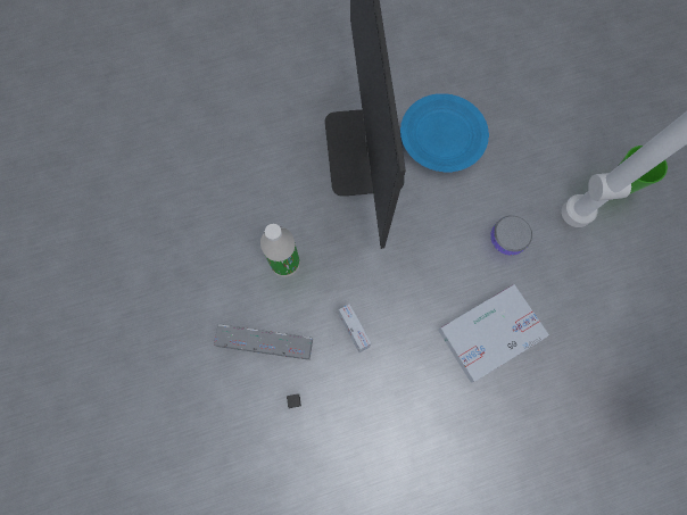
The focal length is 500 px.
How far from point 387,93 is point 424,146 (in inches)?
19.64

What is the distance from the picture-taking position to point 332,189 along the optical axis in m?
1.16

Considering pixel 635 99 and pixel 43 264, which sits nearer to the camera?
pixel 43 264

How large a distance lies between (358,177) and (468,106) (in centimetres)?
32.7

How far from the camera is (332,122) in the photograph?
120.3cm

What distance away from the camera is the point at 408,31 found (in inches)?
50.84

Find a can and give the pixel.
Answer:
(511,235)

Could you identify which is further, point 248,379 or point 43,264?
point 43,264

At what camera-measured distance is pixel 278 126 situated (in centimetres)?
121.1

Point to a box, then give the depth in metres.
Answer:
(263, 341), 1.028 metres

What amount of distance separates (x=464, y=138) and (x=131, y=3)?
36.59 inches

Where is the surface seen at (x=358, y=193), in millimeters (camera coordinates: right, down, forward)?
(36, -146, 1153)

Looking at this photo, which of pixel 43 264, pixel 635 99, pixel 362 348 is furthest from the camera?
pixel 635 99

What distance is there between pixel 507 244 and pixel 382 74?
0.53 metres

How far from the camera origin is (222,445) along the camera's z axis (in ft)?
3.30

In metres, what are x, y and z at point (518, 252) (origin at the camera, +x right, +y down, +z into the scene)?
(0.386, -0.010, 1.103)

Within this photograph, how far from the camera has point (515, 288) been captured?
1.06 meters

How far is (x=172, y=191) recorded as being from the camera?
1.16 m

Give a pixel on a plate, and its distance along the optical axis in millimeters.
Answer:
(444, 132), 1203 millimeters

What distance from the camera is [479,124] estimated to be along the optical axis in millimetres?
1200
